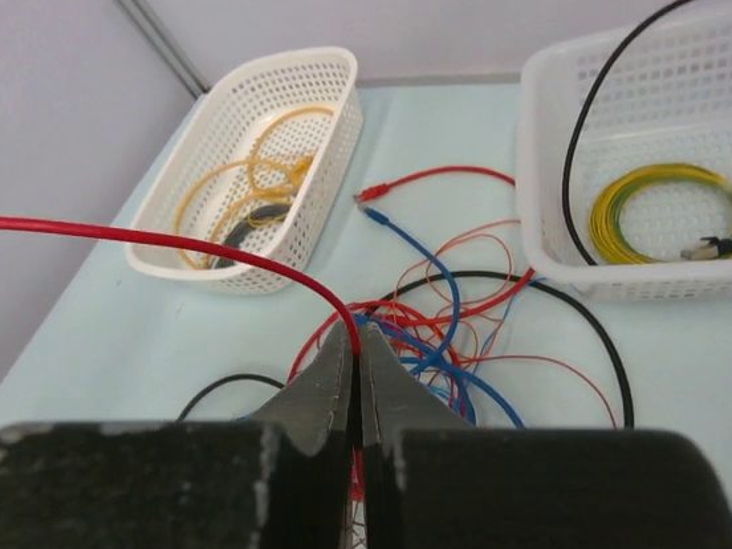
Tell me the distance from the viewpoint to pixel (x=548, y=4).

22.1 inches

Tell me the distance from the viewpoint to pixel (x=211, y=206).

28.1 inches

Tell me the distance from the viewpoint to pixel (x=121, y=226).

31.3 inches

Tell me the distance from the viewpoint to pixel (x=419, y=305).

20.2 inches

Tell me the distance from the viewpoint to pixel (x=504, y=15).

23.4 inches

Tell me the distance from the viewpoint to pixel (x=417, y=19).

25.3 inches

